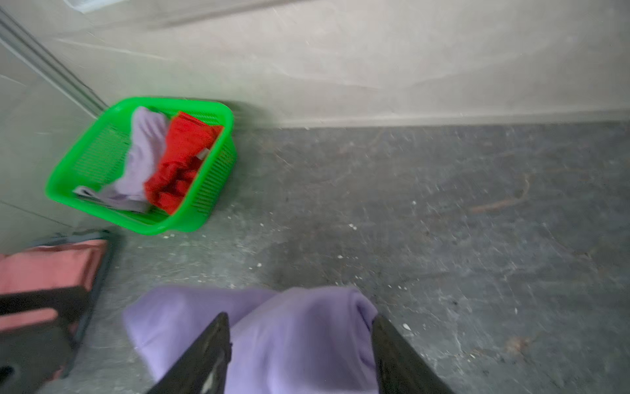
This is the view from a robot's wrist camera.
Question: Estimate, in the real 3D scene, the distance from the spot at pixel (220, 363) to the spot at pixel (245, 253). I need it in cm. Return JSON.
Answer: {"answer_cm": 33.7}

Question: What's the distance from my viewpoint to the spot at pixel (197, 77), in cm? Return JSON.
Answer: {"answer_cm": 47.9}

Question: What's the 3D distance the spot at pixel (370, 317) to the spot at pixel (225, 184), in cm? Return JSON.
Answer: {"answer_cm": 39.1}

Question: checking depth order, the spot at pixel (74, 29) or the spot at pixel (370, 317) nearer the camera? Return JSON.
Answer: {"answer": "spot at pixel (370, 317)"}

